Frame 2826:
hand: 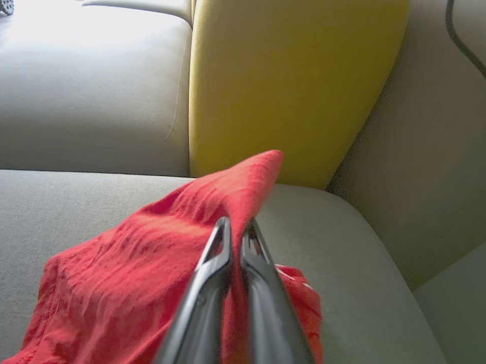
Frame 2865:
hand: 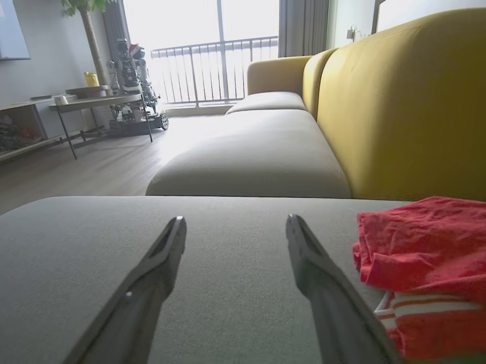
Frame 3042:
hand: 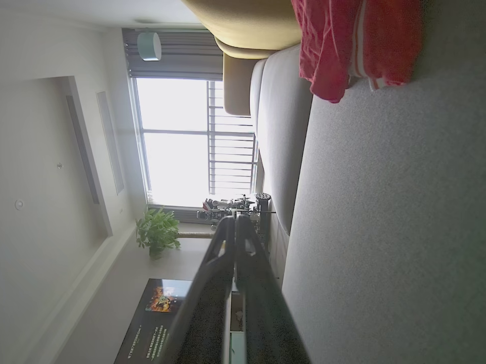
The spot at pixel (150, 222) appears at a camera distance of 369.0 cm.
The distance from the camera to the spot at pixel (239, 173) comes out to 414.7 cm.
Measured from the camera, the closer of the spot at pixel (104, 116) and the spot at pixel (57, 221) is the spot at pixel (57, 221).
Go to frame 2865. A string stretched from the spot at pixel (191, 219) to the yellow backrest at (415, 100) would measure 47.0 cm.
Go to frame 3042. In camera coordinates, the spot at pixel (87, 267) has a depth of 307.7 cm.
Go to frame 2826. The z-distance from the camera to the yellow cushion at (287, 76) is 37.4 cm.
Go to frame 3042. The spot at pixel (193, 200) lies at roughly 428.0 cm from the camera.
